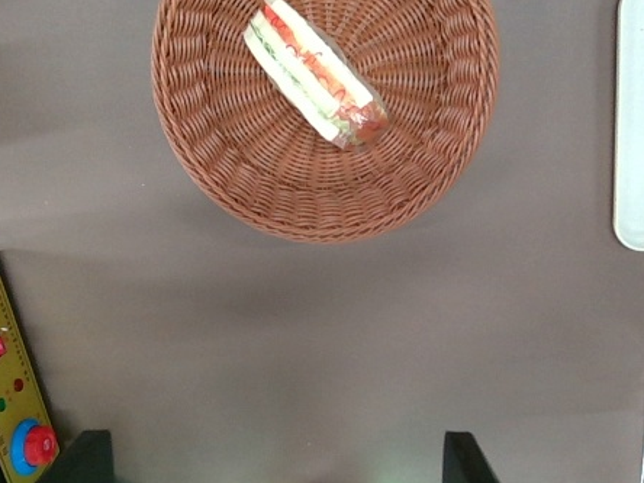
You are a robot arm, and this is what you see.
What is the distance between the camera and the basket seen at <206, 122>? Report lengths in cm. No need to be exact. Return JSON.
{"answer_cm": 53}
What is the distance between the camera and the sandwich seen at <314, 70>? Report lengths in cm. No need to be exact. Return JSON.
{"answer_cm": 44}
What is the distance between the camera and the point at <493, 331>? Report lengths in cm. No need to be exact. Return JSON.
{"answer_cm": 62}
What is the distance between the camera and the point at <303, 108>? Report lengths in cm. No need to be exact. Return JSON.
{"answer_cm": 44}
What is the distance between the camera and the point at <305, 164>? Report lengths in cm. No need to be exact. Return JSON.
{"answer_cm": 55}
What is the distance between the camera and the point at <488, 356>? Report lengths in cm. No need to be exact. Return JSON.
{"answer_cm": 63}
